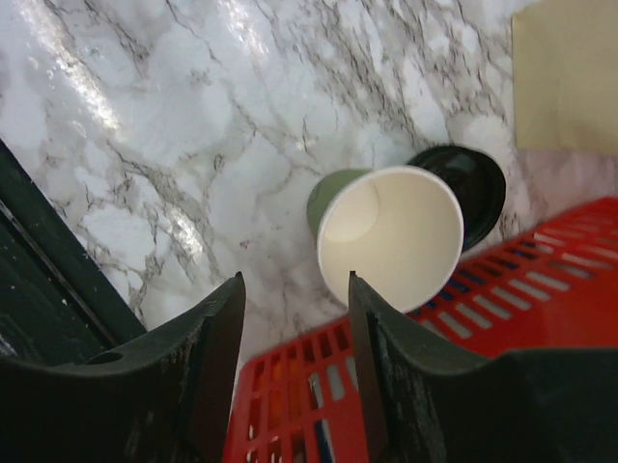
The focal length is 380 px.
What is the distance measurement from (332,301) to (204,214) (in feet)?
0.448

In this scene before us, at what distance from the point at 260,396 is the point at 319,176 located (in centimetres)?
17.6

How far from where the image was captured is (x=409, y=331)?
3.47 inches

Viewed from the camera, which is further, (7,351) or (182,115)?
(7,351)

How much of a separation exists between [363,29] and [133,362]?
0.289 m

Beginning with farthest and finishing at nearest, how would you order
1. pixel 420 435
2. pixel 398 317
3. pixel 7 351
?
pixel 7 351, pixel 398 317, pixel 420 435

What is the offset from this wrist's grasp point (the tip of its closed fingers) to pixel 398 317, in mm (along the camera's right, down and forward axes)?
(28, 2, -51)

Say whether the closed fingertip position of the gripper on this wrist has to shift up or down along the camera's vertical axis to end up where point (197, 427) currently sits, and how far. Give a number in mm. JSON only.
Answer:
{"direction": "down", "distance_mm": 25}

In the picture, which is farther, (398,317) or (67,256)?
(67,256)

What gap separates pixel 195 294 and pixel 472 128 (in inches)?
10.81

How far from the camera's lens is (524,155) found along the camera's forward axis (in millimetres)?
339

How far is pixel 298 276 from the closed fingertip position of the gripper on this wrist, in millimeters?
183

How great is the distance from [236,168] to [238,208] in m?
0.032

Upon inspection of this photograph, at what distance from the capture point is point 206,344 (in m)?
0.093

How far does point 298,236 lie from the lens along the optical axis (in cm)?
32.1

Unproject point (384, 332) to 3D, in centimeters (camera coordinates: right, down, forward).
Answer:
(1.7, 2.3, 8.8)

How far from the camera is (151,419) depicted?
63 millimetres

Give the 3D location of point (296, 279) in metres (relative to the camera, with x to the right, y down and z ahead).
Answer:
(-0.013, 0.040, 0.332)

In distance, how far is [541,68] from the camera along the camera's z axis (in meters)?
0.285

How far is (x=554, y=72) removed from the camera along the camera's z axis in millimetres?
274

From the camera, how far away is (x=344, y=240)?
329 mm

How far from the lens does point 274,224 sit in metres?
0.314

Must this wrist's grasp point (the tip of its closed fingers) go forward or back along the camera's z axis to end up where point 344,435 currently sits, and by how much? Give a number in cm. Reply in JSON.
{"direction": "forward", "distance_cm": 6.5}

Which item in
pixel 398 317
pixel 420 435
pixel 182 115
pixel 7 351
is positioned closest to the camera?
pixel 420 435

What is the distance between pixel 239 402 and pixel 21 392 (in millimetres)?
266

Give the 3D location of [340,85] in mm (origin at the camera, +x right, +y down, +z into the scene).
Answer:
(22, -115, 292)

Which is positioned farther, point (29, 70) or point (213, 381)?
point (29, 70)
